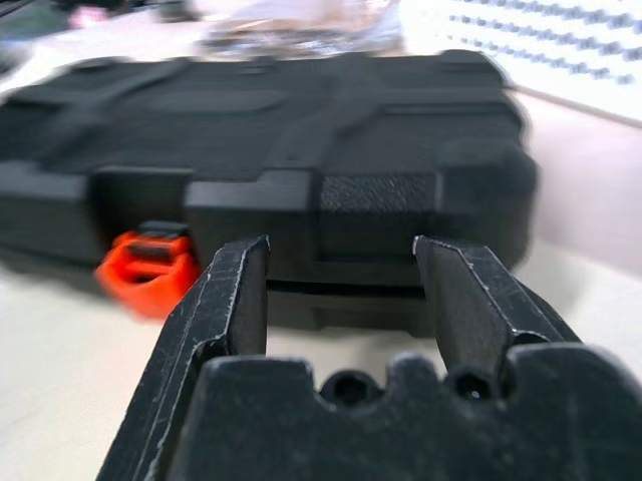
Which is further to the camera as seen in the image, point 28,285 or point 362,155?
point 28,285

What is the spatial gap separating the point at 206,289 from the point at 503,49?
0.29 metres

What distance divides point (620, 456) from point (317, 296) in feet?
0.30

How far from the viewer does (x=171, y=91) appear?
207 millimetres

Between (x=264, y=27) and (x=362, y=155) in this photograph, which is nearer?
(x=362, y=155)

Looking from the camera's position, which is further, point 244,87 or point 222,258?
point 244,87

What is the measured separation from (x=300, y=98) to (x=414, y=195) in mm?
90

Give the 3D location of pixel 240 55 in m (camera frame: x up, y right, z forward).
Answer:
(0.190, -0.080, 0.411)

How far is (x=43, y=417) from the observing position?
123mm

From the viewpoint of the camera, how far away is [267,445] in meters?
0.05

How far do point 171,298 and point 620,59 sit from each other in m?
0.27

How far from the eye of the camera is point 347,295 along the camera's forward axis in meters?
0.13

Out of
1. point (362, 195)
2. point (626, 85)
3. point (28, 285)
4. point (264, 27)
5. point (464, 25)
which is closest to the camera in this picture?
point (362, 195)

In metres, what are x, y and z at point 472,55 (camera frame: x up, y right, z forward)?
(0.094, 0.080, 0.202)

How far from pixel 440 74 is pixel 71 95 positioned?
18.9cm

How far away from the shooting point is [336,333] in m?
0.14

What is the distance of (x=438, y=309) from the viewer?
98 millimetres

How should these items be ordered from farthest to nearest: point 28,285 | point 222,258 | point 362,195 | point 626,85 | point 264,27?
1. point 264,27
2. point 626,85
3. point 28,285
4. point 362,195
5. point 222,258

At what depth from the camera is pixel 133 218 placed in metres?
0.15

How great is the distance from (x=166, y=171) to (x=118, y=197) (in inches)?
0.98

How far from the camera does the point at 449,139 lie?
12.8 cm

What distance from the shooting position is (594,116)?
248 mm

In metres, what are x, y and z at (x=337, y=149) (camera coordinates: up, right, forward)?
(0.029, 0.007, 0.130)
